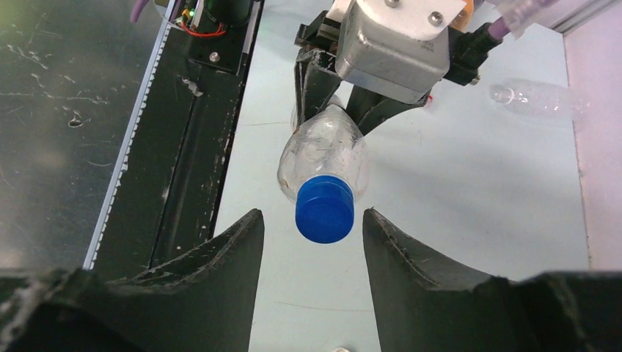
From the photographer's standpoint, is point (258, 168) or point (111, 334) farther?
point (258, 168)

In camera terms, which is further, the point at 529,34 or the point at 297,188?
the point at 529,34

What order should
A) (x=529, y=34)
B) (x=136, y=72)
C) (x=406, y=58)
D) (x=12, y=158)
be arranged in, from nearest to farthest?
(x=406, y=58)
(x=12, y=158)
(x=136, y=72)
(x=529, y=34)

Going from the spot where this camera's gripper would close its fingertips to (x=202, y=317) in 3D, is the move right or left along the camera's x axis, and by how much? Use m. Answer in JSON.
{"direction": "left", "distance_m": 0.024}

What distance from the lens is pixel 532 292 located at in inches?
1.37

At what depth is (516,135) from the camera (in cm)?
62.8

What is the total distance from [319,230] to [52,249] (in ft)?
1.198

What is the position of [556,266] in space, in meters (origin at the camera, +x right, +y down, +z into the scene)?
(0.453, 0.168, 0.583)

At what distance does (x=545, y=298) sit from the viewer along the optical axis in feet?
0.108

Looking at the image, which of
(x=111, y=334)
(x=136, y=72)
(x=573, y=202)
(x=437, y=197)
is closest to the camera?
(x=111, y=334)

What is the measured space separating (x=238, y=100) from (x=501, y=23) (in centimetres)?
39.6

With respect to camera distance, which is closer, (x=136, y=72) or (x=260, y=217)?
(x=260, y=217)

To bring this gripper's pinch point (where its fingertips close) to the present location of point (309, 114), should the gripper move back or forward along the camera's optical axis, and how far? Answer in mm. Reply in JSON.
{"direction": "forward", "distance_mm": 77}

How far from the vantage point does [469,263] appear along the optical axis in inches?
20.61

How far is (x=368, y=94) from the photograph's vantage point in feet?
0.729

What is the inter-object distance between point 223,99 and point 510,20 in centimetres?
40.2

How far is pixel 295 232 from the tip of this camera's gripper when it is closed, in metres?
0.305

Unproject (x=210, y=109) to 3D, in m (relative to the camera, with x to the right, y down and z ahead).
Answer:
(-0.148, -0.095, 0.449)

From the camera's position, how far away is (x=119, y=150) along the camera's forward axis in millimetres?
399

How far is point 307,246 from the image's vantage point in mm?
447

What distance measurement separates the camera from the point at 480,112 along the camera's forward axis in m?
0.611

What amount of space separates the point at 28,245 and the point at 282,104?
357 mm

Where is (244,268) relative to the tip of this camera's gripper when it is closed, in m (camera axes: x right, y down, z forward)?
(-0.023, 0.013, -0.042)

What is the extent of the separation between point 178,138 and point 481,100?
559mm

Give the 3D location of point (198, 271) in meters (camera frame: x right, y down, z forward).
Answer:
(-0.028, 0.023, 0.077)

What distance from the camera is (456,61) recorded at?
0.418 feet

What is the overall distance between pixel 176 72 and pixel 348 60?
1.294 feet
